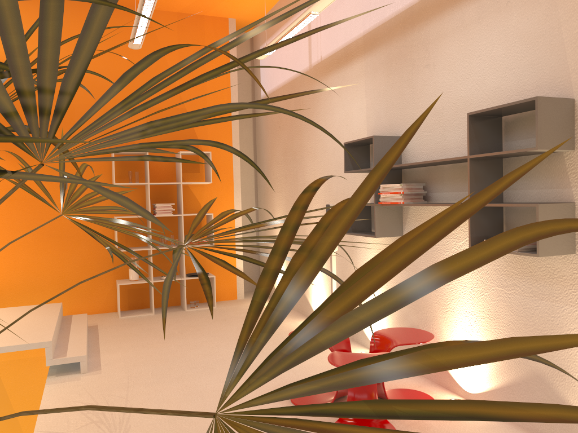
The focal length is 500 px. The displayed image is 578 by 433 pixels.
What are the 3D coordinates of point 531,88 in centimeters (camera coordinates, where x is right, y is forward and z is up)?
(134, 277, 71)

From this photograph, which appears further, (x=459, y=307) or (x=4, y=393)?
(x=4, y=393)

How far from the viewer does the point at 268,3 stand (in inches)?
249

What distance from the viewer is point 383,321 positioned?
4277 mm

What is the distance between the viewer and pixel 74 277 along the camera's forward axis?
615cm

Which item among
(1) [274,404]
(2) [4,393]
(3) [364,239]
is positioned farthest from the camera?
(2) [4,393]

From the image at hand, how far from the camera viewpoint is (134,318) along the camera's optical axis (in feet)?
19.6

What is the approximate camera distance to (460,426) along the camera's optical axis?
2967mm

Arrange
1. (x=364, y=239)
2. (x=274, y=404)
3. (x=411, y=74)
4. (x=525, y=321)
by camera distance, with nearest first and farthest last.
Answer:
(x=525, y=321) → (x=274, y=404) → (x=411, y=74) → (x=364, y=239)

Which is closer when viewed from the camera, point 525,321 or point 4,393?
point 525,321

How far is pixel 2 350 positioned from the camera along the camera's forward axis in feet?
12.6

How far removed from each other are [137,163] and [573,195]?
16.9 feet

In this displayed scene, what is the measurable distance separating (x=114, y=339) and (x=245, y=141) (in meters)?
3.54

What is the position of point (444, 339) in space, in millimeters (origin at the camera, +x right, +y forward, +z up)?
(1101, 3543, -873)

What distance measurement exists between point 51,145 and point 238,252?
8.88 feet

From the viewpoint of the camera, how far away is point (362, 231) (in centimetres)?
436

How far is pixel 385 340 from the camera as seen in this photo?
329cm

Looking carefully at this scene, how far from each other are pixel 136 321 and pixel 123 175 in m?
1.84

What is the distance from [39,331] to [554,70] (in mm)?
4262

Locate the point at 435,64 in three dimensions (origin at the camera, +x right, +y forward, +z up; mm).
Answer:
(1029, 3518, 1069)

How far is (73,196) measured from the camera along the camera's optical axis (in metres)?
2.13

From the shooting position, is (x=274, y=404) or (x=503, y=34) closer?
(x=503, y=34)

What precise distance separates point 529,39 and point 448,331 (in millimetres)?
1941
